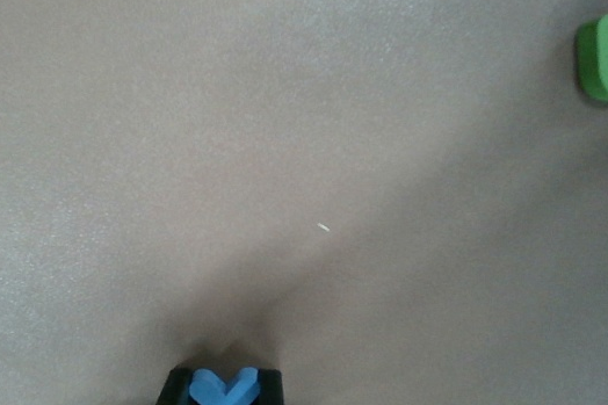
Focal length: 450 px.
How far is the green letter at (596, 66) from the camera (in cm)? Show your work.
Physical span ≈ 2.3 cm
Edges: (596, 19), (596, 101)
Apparent span = 101 - 19 = 82 px
Distance from the camera = focal length * physical span / apparent span = 450 * 2.3 / 82 = 12.6 cm
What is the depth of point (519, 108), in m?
0.140
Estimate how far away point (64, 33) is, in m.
0.137
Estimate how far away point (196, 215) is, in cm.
14.7
